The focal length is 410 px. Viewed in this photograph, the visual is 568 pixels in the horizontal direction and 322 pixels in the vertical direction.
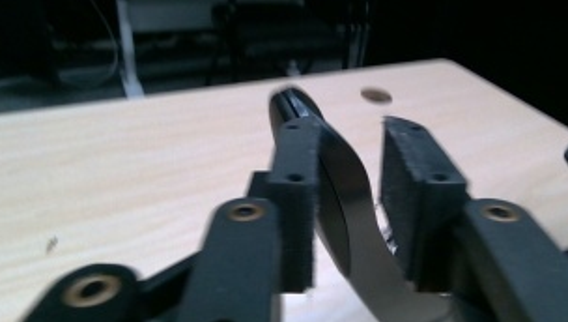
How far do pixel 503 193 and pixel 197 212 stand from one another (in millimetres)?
340

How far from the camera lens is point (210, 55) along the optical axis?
2.023 meters

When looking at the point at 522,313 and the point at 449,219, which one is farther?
the point at 449,219

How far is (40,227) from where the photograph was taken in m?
0.352

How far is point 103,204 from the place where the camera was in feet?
1.240

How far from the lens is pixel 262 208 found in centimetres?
7.4

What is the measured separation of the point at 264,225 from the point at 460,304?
1.57 inches

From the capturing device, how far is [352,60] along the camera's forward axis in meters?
1.523

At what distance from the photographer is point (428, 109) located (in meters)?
0.595

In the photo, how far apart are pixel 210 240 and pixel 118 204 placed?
0.342m

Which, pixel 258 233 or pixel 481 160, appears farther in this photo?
pixel 481 160

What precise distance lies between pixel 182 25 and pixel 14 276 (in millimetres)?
1505

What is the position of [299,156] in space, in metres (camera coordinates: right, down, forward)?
(0.004, -0.001, 0.089)

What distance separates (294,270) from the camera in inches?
3.33

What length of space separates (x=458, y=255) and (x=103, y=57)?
2.126 metres

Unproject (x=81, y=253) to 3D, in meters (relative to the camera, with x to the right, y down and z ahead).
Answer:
(-0.159, 0.073, 0.335)

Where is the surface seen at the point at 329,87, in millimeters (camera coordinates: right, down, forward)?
(72, -114, 617)

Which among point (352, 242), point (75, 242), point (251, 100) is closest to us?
point (352, 242)

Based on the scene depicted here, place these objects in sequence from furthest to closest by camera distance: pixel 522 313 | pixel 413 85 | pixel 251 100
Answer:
pixel 413 85 > pixel 251 100 > pixel 522 313

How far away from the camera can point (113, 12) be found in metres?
1.849

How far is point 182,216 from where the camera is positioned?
0.377 meters

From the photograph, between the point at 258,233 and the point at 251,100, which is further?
the point at 251,100

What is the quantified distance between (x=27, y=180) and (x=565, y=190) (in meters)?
0.587
